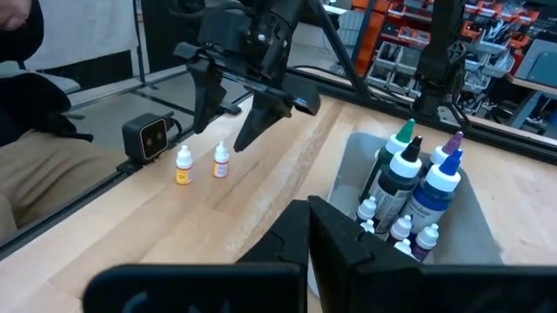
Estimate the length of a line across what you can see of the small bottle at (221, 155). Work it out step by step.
Real span ~ 4.5 cm
Edges: (219, 177), (223, 142)
Span in the image = sqrt((223 - 219)**2 + (177 - 142)**2) = 35 px
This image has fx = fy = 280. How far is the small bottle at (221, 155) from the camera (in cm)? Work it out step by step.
Distance from the camera = focal length * real span / span in the image = 280 * 4.5 / 35 = 36.0 cm
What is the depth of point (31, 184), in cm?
52.6
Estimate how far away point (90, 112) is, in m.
1.947
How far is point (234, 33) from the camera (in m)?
0.257
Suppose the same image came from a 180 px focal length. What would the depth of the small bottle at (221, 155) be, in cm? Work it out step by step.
Distance from the camera = focal length * real span / span in the image = 180 * 4.5 / 35 = 23.1 cm
